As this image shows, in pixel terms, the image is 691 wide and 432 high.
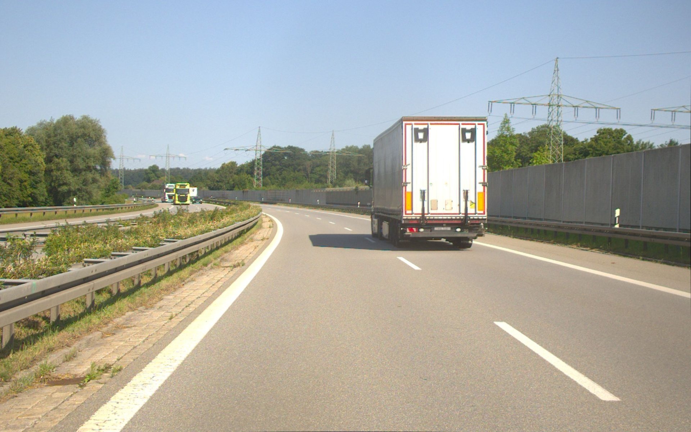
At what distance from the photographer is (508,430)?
27.4ft

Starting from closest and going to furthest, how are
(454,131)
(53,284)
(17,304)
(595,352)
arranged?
1. (17,304)
2. (53,284)
3. (595,352)
4. (454,131)

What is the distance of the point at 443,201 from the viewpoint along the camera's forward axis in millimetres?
35670

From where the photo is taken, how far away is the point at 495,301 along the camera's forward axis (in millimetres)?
18944

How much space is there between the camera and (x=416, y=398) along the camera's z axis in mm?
9618

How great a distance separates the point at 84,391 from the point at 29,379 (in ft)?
1.61

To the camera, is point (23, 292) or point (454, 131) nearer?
point (23, 292)

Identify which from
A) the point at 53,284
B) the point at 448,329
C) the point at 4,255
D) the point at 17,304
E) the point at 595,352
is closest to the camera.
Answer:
the point at 17,304

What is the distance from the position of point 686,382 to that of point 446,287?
1128 centimetres

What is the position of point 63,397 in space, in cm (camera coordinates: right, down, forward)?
(-225, 148, 991)

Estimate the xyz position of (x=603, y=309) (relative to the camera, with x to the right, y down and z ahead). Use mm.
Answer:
(3759, 1401, 17826)

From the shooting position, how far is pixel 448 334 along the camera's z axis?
563 inches

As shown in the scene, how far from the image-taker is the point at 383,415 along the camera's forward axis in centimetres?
890

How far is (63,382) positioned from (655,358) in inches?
227

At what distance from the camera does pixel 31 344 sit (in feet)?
38.7

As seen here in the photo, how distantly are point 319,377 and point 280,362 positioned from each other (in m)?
1.01

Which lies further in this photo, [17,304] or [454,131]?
[454,131]

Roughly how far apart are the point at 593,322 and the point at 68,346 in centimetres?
696

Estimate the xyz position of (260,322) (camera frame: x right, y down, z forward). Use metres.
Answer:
(-1.05, 1.39, 15.56)

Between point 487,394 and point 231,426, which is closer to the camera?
point 231,426

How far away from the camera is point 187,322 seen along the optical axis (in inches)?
614

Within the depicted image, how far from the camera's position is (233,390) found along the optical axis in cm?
996

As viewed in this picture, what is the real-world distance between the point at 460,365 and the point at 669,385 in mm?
2062
